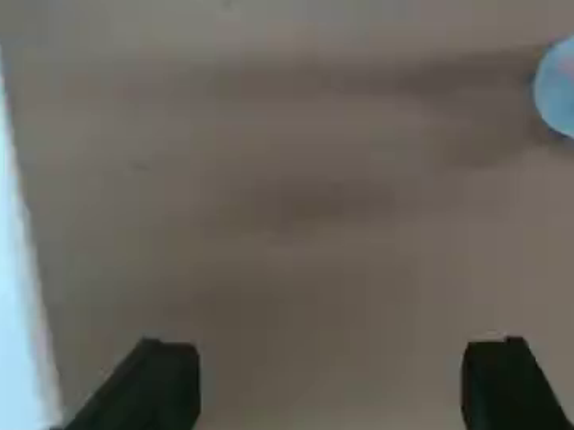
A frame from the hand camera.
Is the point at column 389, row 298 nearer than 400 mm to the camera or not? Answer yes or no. No.
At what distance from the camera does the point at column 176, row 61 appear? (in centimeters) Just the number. 43.6
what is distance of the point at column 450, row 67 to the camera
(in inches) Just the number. 17.4
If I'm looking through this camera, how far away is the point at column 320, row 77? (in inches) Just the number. 17.4
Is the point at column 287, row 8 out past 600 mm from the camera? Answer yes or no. No.
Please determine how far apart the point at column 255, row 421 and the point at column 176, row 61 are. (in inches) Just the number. 12.0
